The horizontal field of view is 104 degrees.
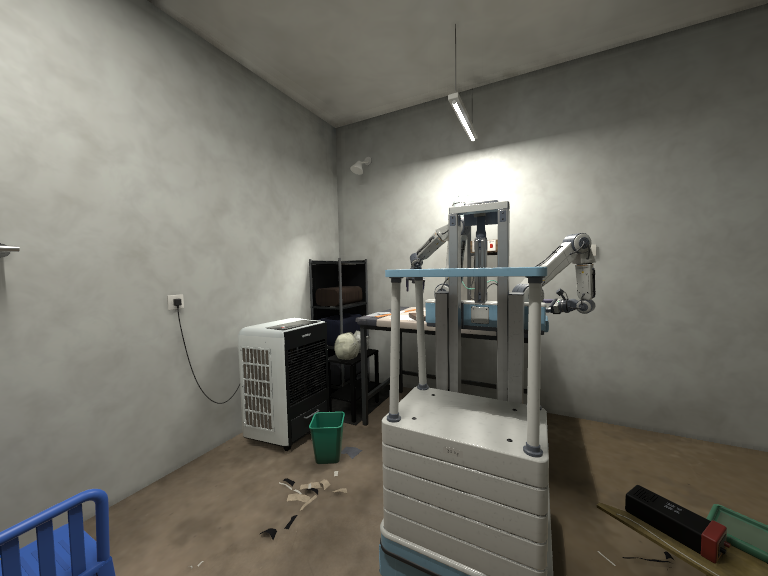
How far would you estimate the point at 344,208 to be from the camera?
3.072 metres

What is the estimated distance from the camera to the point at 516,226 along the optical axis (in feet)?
7.694

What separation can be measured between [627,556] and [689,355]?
1413 millimetres

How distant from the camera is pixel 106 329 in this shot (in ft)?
4.767

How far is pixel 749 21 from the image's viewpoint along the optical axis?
1.716 meters

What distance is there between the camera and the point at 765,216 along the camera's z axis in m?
1.737

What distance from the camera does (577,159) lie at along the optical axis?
2134mm

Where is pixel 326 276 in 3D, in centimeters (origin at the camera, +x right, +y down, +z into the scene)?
(-56.8, -11.4, 294.3)

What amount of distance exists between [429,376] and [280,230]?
5.799 feet

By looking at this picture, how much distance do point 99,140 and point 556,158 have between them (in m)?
2.750

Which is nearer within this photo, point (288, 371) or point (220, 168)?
point (288, 371)

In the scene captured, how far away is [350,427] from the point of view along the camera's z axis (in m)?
2.169

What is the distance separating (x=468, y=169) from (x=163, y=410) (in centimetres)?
269.4

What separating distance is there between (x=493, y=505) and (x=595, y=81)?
103.91 inches

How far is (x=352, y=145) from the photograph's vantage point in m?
2.979

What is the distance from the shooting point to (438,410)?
3.639 feet

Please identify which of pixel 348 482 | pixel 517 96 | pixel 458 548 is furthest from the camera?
pixel 517 96

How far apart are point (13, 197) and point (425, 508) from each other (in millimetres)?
1959

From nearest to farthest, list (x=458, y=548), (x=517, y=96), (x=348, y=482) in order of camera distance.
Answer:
(x=458, y=548)
(x=348, y=482)
(x=517, y=96)

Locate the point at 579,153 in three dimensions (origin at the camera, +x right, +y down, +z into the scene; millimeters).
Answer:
(1396, -960, 2127)

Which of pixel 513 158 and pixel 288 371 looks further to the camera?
pixel 513 158

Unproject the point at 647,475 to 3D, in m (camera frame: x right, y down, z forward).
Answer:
(1.431, 1.019, 1.618)

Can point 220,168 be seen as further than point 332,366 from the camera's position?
No
